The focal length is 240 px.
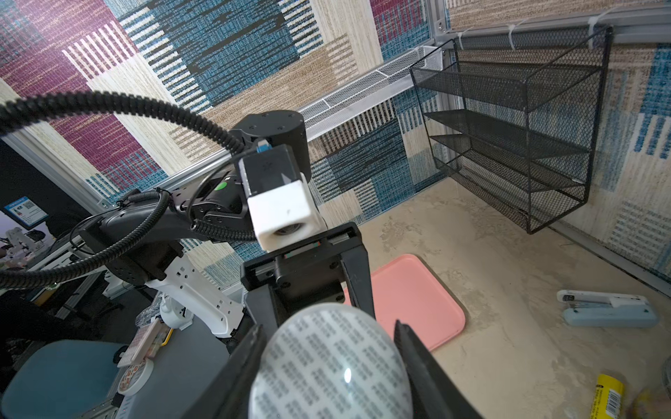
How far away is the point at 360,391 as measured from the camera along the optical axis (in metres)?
0.073

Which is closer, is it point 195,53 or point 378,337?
point 378,337

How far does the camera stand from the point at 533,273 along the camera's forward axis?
0.490 m

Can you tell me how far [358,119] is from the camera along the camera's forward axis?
72.0 centimetres

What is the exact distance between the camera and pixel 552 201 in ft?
1.634

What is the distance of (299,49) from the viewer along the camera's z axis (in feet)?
1.968

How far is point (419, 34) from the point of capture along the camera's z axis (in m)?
0.645

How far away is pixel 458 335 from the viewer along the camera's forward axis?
465 millimetres

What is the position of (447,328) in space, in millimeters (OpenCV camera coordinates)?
(236, 228, 476)

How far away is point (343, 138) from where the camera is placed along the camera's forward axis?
2.411 ft

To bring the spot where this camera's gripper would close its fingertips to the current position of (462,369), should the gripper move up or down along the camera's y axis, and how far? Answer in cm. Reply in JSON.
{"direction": "down", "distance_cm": 22.3}

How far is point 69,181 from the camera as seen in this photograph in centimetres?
60.8

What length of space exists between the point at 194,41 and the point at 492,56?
663 mm

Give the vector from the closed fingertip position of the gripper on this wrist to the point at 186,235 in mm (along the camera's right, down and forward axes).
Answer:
(-191, -17, 213)

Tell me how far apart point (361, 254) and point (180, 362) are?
0.808m

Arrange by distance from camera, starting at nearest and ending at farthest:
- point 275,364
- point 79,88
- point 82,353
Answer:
point 275,364 < point 79,88 < point 82,353

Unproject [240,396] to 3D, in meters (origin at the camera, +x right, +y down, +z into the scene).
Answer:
(-0.027, 0.053, 0.070)

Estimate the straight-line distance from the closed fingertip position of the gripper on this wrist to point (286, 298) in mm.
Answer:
113

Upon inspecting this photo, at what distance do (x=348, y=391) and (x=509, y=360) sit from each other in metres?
0.491

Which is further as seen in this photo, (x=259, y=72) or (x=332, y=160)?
(x=332, y=160)

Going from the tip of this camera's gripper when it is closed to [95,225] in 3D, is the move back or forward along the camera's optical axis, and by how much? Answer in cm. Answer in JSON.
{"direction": "forward", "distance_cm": 24.1}

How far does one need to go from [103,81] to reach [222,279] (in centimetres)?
64.0

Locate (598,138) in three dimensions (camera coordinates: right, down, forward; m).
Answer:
(0.486, -0.117, 0.428)

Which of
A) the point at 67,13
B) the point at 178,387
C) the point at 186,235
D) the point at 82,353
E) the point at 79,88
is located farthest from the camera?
the point at 82,353

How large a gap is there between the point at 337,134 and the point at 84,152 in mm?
664

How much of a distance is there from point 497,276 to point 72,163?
106.1 centimetres

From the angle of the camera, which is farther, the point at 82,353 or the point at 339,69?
the point at 82,353
